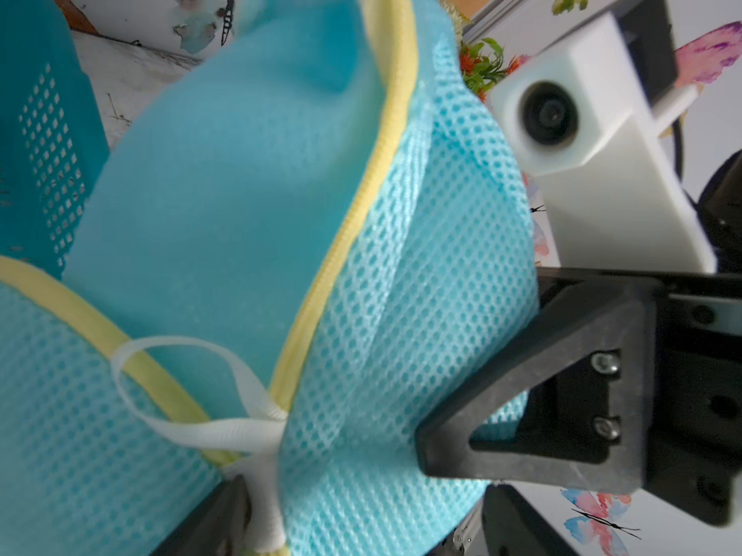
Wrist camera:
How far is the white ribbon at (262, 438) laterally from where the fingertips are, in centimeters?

left: 2.3 cm

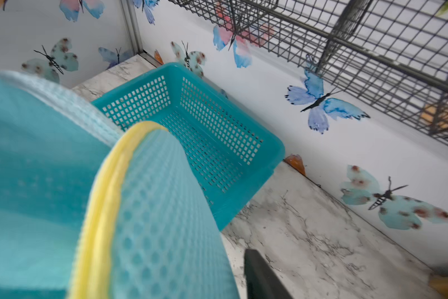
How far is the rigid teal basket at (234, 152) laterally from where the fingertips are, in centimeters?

right: 8.4 cm

